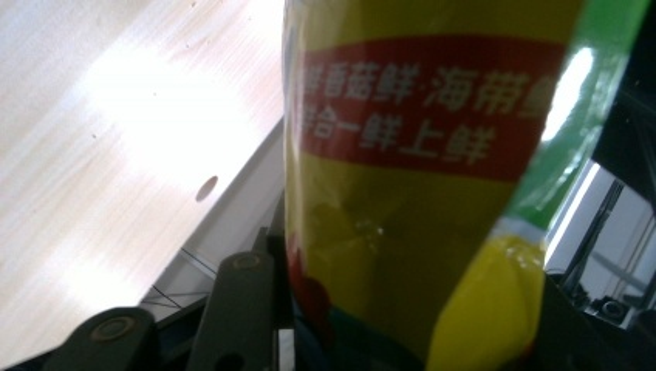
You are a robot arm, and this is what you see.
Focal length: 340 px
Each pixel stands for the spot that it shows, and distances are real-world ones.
Query: The spot at (88,311) to the spot at (433,93), how far? Roughly is fine.
Result: Approx. 522 millimeters.
Query: From where the camera stands, is the spot at (140,248) or the spot at (276,108) closer?
Result: The spot at (140,248).
Query: Does the spot at (88,311) sit beyond the 960 millimeters mark from the camera? Answer yes or no.
Result: No.
Query: How far does the camera sit from the spot at (71,326)? Roughly is fine.
Result: Approx. 411 millimeters.
Query: Checking: how far is the spot at (191,314) from my camera right now? Roughly is fine.
Result: Approx. 73 millimeters.
Query: Of the two, the spot at (433,93) and the spot at (260,197), which is closest to the camera?
Result: The spot at (433,93).
Query: Find the distance between the spot at (191,314) and the spot at (140,248). Roughly is fine.
Result: Approx. 431 millimeters.
